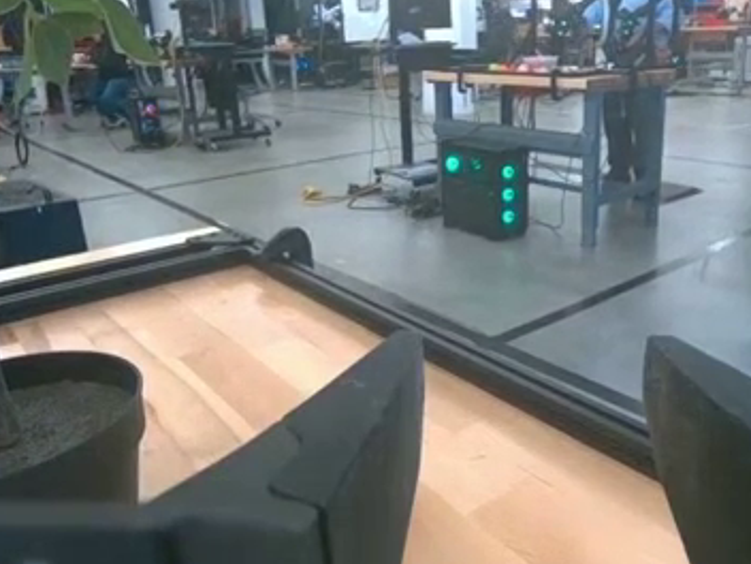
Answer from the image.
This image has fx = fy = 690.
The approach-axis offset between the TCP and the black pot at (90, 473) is 0.15 metres.
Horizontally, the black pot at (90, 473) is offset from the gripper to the left.
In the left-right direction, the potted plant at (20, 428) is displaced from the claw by 0.23 metres left.
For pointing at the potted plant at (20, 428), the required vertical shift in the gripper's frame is down.
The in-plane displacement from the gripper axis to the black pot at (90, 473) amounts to 0.18 metres left and 0.13 metres down.
